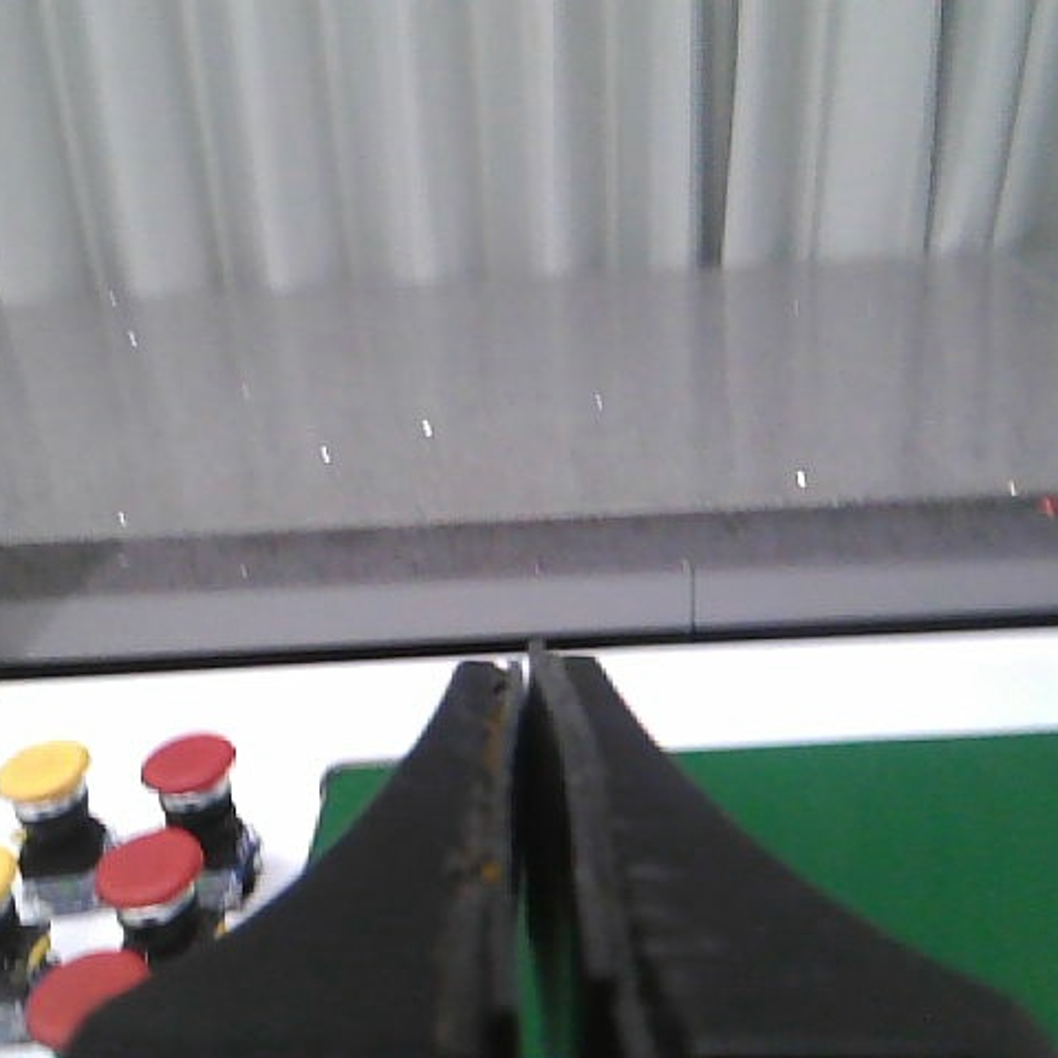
Operator: If the left and right halves of the photo were swapped, would the red button near (188, 765) end up in the left half?
(A) yes
(B) no
Robot: B
Operator: If the red button near (188, 765) were pushed directly away from the centre of the photo, which way would it move in the image, right or left?
(A) right
(B) left
Robot: B
